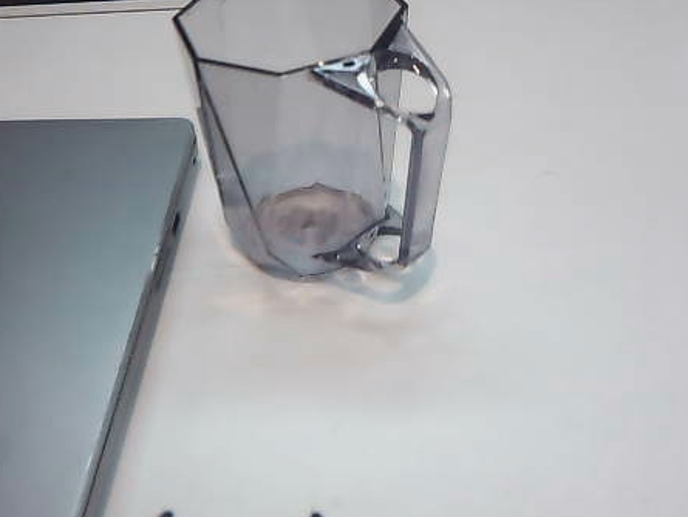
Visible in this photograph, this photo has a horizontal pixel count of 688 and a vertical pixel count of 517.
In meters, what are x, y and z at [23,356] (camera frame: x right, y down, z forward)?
(-0.113, 0.035, 0.245)

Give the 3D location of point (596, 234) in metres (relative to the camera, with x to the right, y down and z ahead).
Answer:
(0.107, -0.010, 0.306)

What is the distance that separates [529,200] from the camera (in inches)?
12.71

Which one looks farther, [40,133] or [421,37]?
[421,37]

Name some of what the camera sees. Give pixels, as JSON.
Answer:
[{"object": "water cup", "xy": [300, 130]}]

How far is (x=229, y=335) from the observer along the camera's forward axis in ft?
0.901

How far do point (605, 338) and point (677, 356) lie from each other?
0.025 metres

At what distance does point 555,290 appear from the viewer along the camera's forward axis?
0.285 m

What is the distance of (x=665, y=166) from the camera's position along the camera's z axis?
335 millimetres

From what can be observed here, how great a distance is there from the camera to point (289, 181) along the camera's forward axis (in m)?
0.256

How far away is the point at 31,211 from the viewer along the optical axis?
11.79 inches

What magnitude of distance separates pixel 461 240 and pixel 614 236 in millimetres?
64

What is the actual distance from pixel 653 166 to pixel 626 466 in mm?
160

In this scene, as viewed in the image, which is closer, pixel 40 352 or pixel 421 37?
pixel 40 352

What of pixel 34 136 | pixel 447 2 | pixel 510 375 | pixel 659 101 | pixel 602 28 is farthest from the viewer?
pixel 447 2

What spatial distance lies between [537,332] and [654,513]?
0.074m

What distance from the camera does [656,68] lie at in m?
0.393

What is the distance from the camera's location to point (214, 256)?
0.306 meters
